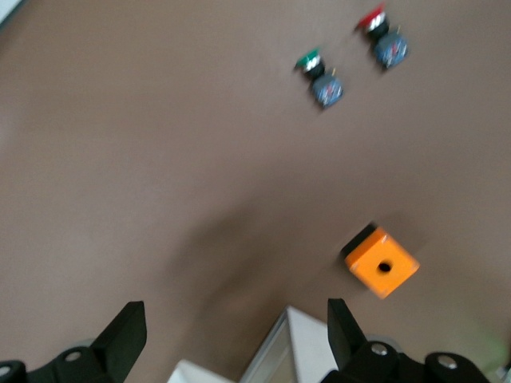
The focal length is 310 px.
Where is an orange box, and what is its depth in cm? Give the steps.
Position in the image: (382, 267)
Edge pixels: (353, 238), (401, 282)
Size in pixels = √((401 − 353)² + (282 − 238)²) = 65 px
Real size ≈ 9.8 cm
Depth = focal length × real size / size in pixels = 310 × 9.8 / 65 = 46.7 cm
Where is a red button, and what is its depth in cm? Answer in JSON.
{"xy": [372, 17], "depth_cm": 41.9}
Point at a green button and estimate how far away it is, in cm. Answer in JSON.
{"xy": [319, 76], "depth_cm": 44.7}
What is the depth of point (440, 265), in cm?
53.4
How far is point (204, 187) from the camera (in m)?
0.51
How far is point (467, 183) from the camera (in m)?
0.50
